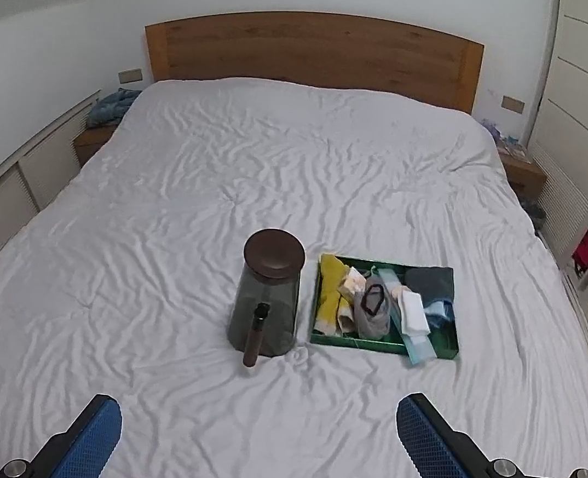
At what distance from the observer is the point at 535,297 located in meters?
0.695

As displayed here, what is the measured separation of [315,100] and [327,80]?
1.111 feet

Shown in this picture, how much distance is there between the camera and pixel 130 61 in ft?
5.561

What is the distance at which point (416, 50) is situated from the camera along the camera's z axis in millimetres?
1503

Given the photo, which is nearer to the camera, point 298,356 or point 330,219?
point 298,356

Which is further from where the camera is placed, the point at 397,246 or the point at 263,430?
the point at 397,246

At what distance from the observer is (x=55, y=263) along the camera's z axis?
0.773 metres

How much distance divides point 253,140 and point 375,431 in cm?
107.2

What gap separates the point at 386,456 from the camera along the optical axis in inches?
17.93

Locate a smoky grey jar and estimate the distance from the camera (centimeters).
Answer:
[267,304], 52.8 centimeters

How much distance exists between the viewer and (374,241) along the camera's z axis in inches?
33.29

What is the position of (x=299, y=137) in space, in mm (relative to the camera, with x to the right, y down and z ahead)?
(29, -394, 1287)

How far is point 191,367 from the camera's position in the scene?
1.894 feet

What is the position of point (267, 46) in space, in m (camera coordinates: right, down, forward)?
(-0.104, -1.019, 1.595)

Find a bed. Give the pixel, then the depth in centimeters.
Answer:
(254,172), 108.6 centimeters

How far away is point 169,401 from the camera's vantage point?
0.521m

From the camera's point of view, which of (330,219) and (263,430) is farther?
(330,219)

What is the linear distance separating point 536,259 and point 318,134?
890 mm

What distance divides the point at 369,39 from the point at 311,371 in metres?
1.614

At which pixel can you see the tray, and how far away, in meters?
(445, 350), 0.589 meters
